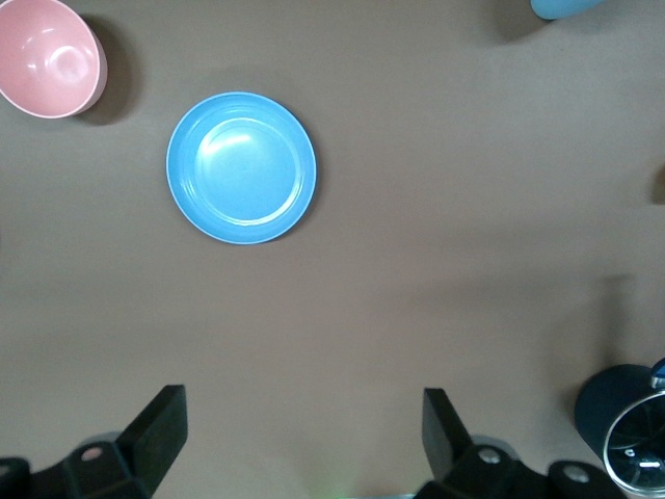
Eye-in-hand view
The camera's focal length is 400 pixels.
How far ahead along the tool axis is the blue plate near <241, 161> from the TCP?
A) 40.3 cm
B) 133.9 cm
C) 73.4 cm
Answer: A
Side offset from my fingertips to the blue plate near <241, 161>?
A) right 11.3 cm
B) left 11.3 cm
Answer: B
